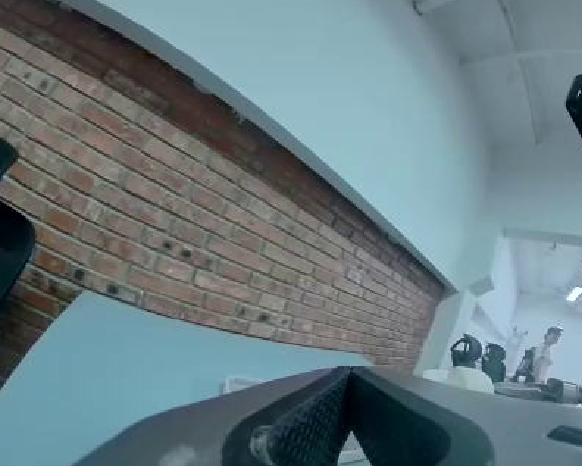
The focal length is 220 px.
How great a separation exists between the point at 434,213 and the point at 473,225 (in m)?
0.790

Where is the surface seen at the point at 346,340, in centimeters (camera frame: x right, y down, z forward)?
(26.7, 55.3, 103.2)

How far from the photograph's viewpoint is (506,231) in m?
1.397

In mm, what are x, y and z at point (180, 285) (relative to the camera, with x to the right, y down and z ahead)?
(-353, 157, 680)

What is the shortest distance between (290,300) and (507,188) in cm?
218.5

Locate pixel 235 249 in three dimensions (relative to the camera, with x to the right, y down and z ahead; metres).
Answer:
(-0.187, 0.053, 0.762)

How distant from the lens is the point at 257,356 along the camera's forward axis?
2.136ft

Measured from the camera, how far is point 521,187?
135.3cm

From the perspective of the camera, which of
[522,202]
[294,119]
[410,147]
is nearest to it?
[294,119]

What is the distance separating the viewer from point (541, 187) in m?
1.194

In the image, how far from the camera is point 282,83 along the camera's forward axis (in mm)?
651

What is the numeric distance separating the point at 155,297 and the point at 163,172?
36.9cm

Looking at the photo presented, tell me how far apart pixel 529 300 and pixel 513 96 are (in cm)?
482.7

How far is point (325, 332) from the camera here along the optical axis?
0.963m

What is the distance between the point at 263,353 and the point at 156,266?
433 mm

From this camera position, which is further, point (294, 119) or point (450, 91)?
point (450, 91)

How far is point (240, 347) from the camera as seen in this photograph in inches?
26.20

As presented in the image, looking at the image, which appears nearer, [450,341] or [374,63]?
[374,63]

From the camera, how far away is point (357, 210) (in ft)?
3.310

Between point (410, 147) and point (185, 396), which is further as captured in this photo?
point (410, 147)

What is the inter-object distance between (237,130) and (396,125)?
2.257 feet

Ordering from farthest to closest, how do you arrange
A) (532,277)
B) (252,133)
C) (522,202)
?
(532,277) > (522,202) > (252,133)

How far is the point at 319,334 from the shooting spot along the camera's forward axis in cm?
94.8
